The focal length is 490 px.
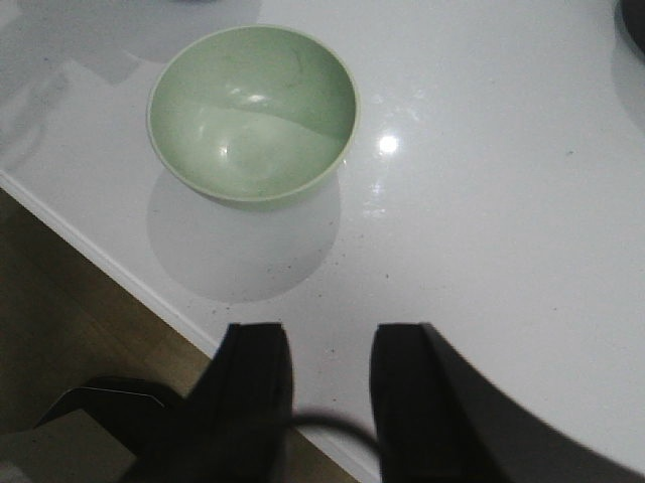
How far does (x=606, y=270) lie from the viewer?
338 mm

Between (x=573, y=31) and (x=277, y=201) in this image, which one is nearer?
(x=277, y=201)

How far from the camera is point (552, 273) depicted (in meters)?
0.337

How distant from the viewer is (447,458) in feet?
0.245

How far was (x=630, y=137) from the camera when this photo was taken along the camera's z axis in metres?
0.379

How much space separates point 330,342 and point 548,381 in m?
0.137

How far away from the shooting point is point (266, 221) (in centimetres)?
34.9

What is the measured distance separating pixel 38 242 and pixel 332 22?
3.171ft

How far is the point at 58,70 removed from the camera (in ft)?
1.311

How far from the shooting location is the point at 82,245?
0.343 metres

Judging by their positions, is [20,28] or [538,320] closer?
[538,320]

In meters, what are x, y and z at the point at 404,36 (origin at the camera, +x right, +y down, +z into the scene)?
(0.071, -0.162, 0.417)

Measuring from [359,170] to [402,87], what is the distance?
0.085 metres

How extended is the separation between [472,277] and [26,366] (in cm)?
100.6

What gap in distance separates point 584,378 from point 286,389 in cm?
27.9

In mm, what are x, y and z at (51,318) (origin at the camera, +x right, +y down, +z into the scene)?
(-563, 187, 1054)

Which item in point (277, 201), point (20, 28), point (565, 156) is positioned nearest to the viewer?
point (277, 201)

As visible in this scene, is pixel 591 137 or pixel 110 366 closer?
pixel 591 137

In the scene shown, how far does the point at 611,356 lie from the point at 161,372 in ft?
2.900

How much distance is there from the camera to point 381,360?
0.098m

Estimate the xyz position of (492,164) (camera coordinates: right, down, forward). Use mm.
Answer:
(128, -48, 369)

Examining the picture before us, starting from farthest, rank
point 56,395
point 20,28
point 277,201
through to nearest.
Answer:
point 56,395, point 20,28, point 277,201

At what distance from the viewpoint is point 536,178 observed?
1.196 ft
